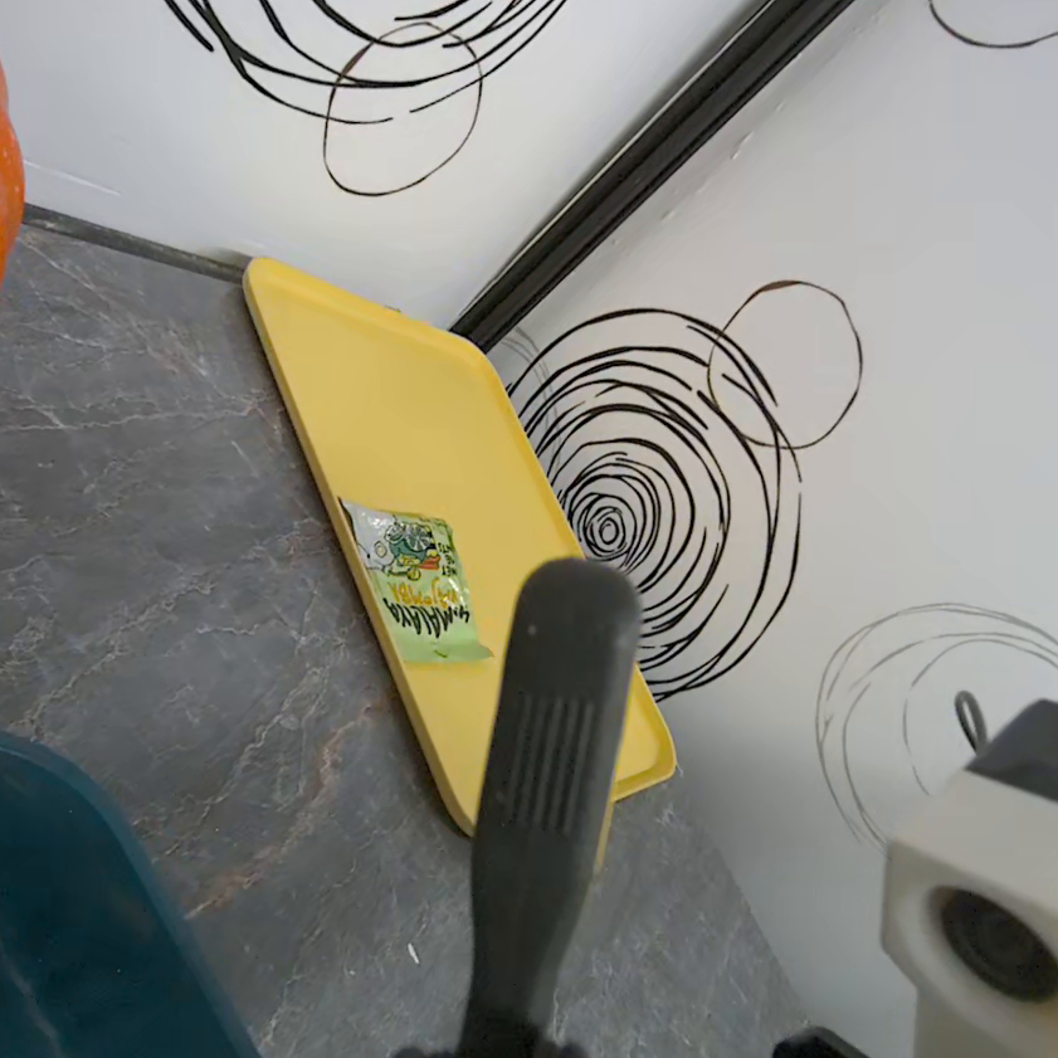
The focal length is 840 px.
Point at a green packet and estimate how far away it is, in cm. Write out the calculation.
Pixel: (420, 585)
Opposite edges: (395, 514), (446, 663)
Size in pixels = √((446 − 395)² + (663 − 514)²) = 157 px
Actual size ≈ 9.1 cm
Distance from the camera = focal length × actual size ÷ size in pixels = 840 × 9.1 ÷ 157 = 48.7 cm
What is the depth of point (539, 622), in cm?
9.2
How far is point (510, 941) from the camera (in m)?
0.090
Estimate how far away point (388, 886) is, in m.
0.389
